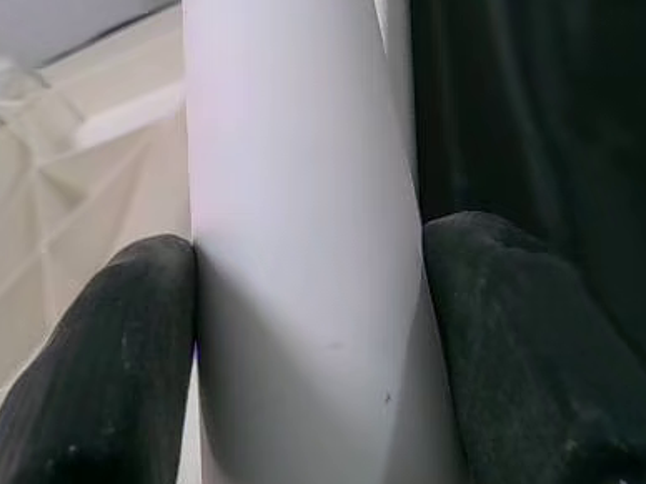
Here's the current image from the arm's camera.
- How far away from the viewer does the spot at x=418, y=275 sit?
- About 9 centimetres.
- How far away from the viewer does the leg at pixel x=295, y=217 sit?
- About 9 centimetres.
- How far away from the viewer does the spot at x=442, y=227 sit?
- About 9 centimetres.
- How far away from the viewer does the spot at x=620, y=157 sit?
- About 22 centimetres.
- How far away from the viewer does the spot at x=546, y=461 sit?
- About 6 centimetres.
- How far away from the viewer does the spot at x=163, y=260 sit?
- About 8 centimetres.
